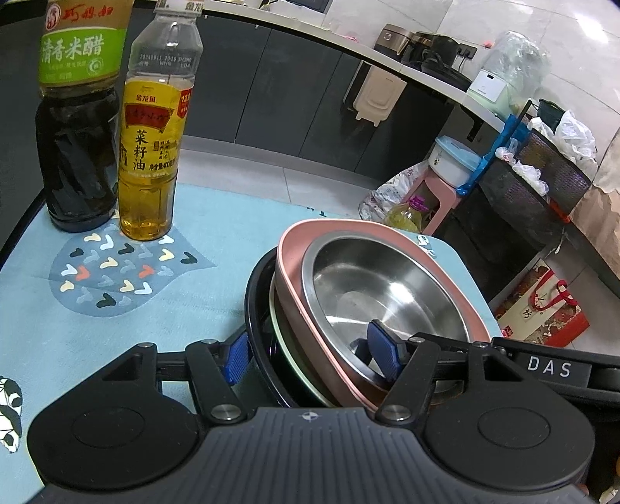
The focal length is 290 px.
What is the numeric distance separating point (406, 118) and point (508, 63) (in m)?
0.662

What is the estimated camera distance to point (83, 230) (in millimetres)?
205

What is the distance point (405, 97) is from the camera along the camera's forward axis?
1.237 meters

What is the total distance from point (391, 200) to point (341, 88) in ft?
1.894

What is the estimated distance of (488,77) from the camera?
789 millimetres

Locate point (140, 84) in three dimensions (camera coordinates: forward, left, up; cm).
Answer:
(14.1, 11.2, 11.5)

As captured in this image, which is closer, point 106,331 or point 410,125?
point 106,331

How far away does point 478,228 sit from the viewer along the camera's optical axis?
2.851 feet

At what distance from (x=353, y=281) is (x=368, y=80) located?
1.189m

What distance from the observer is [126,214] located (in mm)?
213

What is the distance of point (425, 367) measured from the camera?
81mm

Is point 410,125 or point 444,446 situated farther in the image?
point 410,125

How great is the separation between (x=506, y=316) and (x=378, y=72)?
110.2 centimetres

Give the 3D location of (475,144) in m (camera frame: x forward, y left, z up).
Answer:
(1.187, -0.818, 0.571)

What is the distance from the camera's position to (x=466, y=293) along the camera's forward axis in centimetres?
36.9

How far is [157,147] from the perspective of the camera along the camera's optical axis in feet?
0.581

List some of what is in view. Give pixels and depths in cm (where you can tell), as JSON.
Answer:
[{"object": "pink bowl", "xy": [295, 248]}, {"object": "black plate", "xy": [254, 310], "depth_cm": 13.3}]
